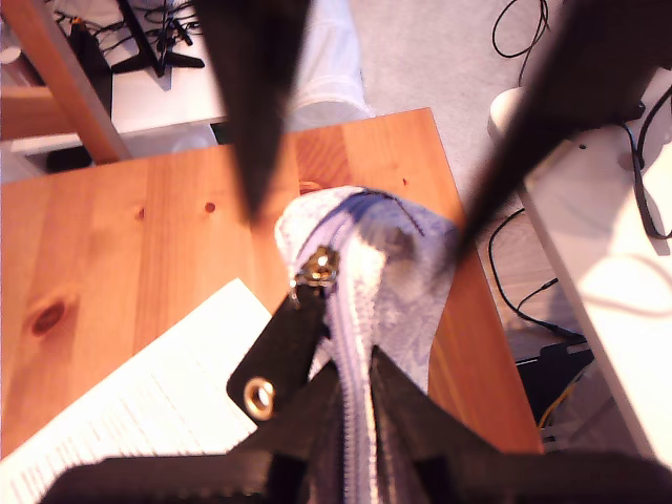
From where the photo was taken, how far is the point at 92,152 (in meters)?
0.535

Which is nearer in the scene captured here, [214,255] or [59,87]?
[214,255]

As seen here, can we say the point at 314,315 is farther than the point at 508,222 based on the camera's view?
No

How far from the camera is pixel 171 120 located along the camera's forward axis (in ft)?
3.290

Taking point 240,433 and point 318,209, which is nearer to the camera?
point 318,209

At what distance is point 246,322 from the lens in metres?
0.363

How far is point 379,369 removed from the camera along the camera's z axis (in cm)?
11.4

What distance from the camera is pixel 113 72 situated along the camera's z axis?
109.5cm

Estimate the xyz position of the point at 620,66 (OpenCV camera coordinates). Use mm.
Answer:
(54, -38, 94)

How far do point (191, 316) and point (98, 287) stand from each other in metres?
0.089

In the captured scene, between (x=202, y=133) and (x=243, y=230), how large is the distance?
726 mm

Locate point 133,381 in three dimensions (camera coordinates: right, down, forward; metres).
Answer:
(-0.153, 0.091, 0.349)

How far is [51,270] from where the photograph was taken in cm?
40.6

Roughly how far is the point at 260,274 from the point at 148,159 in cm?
17.9

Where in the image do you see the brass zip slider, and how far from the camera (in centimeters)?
(315, 267), 11.8 centimeters

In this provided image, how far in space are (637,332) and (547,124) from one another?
27.8 cm

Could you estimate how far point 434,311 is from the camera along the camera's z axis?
153 mm

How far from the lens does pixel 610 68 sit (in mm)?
95
